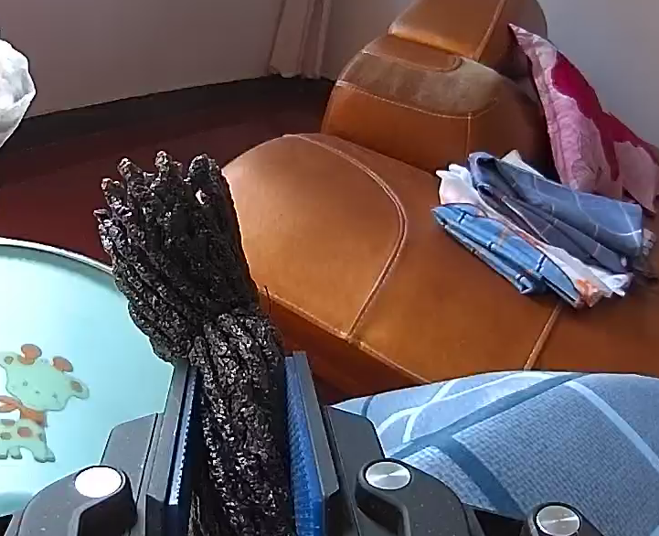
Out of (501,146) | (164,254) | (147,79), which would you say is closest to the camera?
(164,254)

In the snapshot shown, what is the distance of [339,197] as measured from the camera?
938mm

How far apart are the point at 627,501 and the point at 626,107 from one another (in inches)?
95.64

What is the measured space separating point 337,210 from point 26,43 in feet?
3.76

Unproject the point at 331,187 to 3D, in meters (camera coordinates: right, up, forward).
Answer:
(0.004, 0.134, 0.949)

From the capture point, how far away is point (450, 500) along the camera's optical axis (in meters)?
0.08

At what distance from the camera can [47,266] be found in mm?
258

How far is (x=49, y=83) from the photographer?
5.036 ft

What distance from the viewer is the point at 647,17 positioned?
1992 millimetres

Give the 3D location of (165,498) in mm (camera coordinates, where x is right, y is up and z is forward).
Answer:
(-22, -34, 75)

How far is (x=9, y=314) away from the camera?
0.27 m

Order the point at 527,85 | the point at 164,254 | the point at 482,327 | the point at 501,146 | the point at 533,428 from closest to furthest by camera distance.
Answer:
1. the point at 164,254
2. the point at 533,428
3. the point at 482,327
4. the point at 501,146
5. the point at 527,85

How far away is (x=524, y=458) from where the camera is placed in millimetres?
224

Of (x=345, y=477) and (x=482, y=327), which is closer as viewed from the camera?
(x=345, y=477)

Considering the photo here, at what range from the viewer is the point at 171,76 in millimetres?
2017

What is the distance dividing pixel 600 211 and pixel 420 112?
418mm

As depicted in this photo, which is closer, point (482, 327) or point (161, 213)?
point (161, 213)

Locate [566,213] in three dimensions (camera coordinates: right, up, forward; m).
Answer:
(0.422, 0.089, 0.935)

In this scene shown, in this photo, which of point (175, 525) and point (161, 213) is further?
point (161, 213)

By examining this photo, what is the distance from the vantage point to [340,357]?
815 mm

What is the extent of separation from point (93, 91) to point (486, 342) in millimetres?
1548

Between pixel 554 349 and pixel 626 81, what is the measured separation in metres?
1.93

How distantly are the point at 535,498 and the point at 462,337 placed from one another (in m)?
0.58
